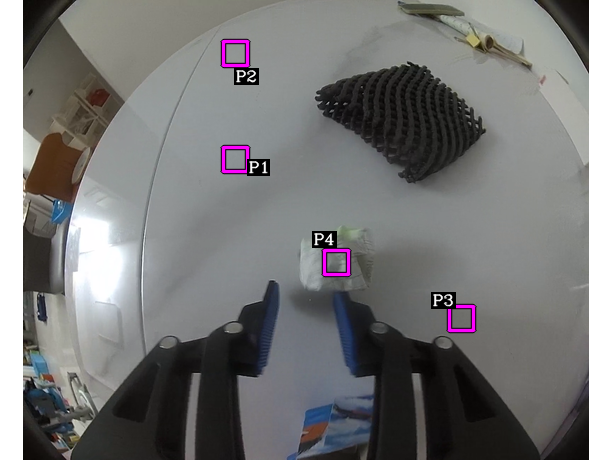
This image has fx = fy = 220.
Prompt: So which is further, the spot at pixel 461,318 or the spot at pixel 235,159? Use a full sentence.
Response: Ranking the spot at pixel 461,318 and the spot at pixel 235,159 by depth, the farther comes out as the spot at pixel 235,159.

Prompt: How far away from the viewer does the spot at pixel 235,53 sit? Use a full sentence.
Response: The image puts the spot at pixel 235,53 at a depth of 23.7cm.

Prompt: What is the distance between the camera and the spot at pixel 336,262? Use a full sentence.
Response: The camera is separated from the spot at pixel 336,262 by 10.6cm.

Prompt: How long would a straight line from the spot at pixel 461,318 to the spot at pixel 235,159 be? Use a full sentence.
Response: distance from the spot at pixel 461,318 to the spot at pixel 235,159 is roughly 20.7cm

